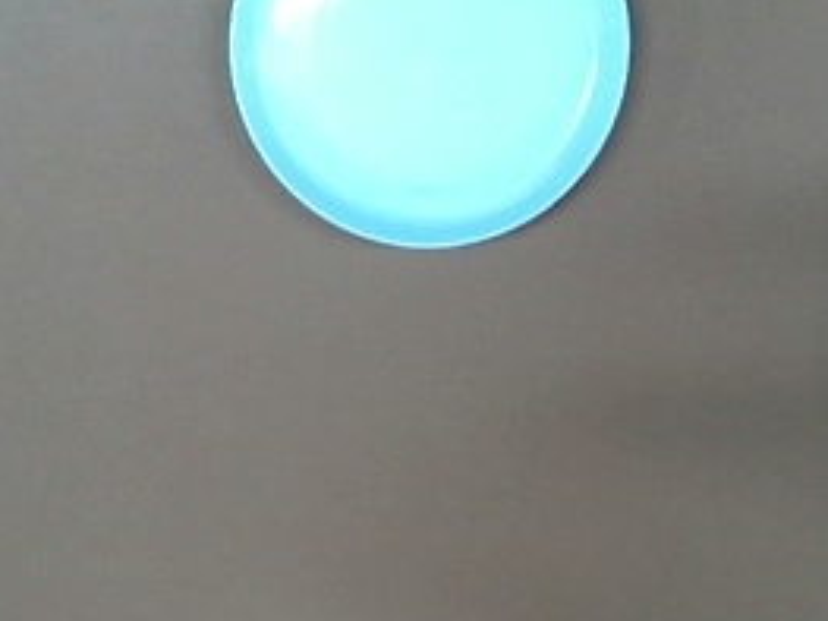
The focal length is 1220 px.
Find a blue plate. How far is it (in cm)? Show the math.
Location: (432, 17)
Endpoints: (231, 44), (628, 44)
Apparent span = 628 − 231 = 397 px
Actual span ≈ 18.4 cm
Distance = focal length × actual span / apparent span = 1220 × 18.4 / 397 = 56.5 cm
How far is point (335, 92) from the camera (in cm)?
58.2
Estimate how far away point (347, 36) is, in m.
0.576
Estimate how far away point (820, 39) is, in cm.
57.5
